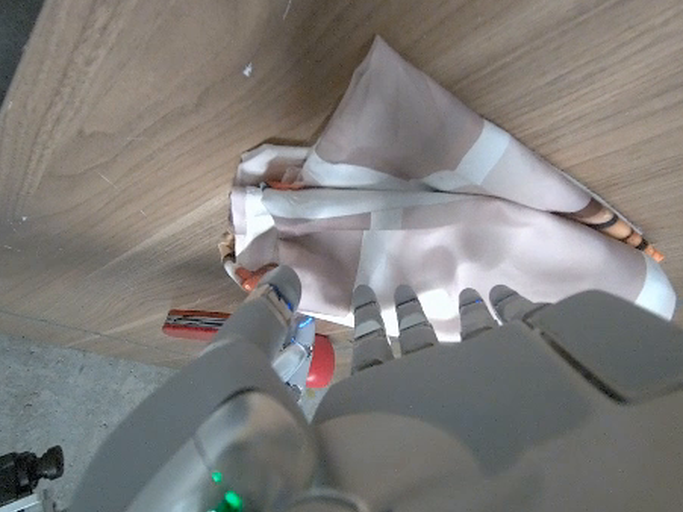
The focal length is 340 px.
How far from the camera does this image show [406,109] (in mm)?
154

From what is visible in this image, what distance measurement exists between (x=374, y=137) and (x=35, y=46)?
0.16m

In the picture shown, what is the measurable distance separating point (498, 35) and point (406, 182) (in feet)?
0.24

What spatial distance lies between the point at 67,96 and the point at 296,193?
0.12 m

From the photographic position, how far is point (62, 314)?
569mm

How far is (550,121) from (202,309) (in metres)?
0.45

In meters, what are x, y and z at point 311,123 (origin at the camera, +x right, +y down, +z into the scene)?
(-0.016, -0.066, 0.185)

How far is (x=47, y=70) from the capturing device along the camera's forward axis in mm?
178

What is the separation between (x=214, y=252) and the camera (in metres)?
0.33

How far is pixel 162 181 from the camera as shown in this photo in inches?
9.61

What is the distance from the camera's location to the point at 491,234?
19.1 cm

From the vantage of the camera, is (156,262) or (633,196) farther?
(156,262)

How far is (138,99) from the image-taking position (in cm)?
18.6

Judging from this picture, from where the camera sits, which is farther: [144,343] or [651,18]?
[144,343]

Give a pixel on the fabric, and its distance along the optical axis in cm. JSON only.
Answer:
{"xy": [420, 220], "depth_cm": 19.2}

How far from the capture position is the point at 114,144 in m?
0.22

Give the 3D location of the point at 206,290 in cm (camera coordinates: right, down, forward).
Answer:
(-15.9, 3.8, 41.7)

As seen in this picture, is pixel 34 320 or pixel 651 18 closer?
pixel 651 18
